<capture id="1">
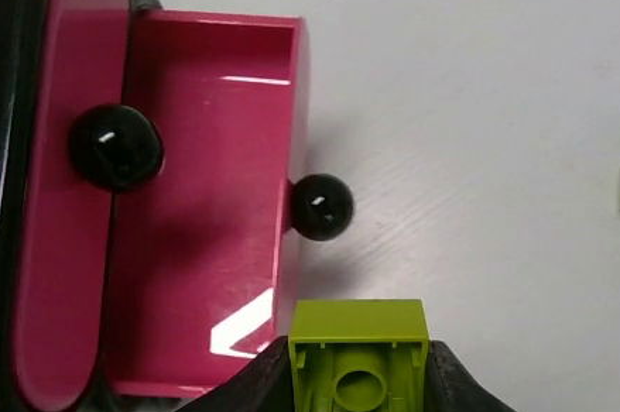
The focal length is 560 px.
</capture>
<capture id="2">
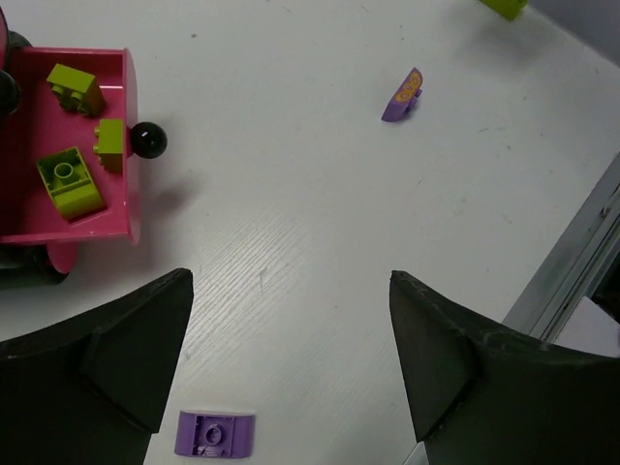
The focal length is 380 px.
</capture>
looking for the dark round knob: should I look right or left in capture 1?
Left.
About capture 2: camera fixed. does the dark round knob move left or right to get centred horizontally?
Right.
